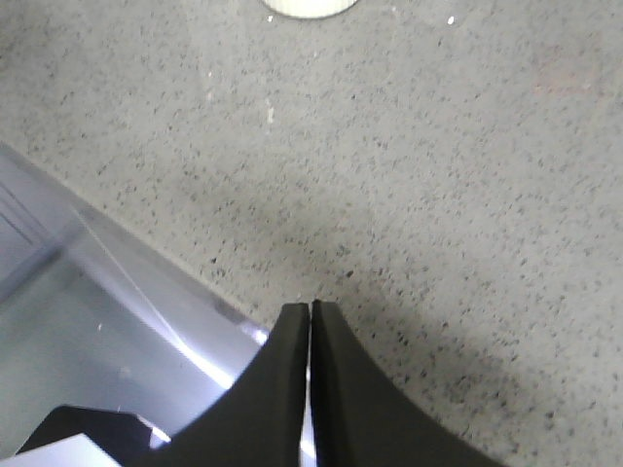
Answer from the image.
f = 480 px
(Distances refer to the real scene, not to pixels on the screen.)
The Euclidean distance from the point at (438, 17) to the point at (322, 174) measures 15 centimeters.
The Euclidean distance from the point at (532, 316) to the point at (549, 57) measures 18 centimeters.
The Euclidean distance from the point at (210, 68) to the point at (238, 443) measures 27 centimeters.
In this image, the depth of the point at (210, 68) is roughly 30 centimeters.
Of the pair the point at (532, 316) and the point at (238, 443), the one farther out is the point at (532, 316).
The point at (438, 17) sits 32 centimeters from the camera.
From the viewpoint of this photo, the point at (549, 57) is 30 centimeters away.
